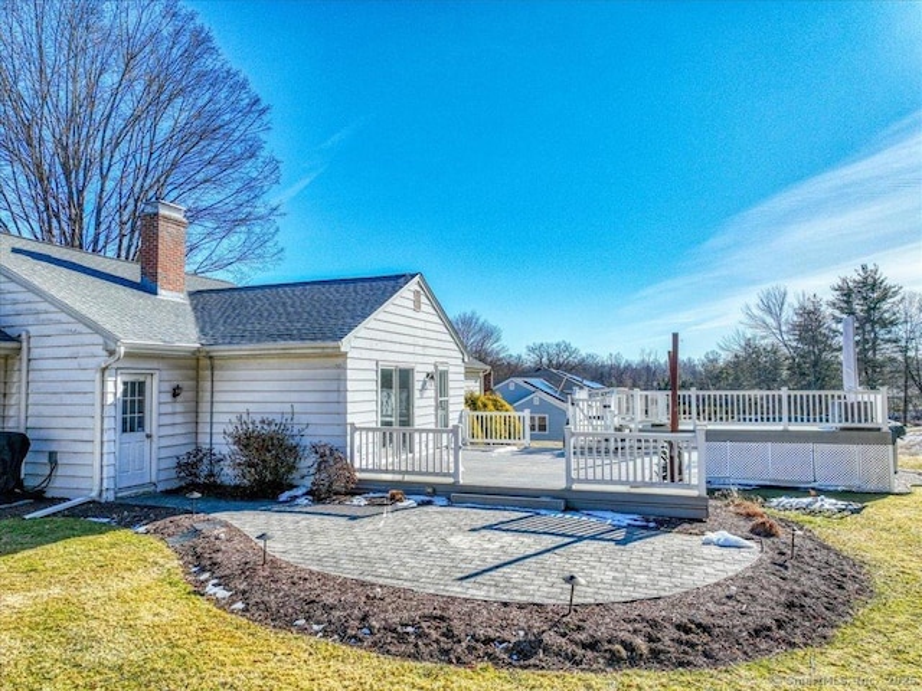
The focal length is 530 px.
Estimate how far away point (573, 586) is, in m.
4.117
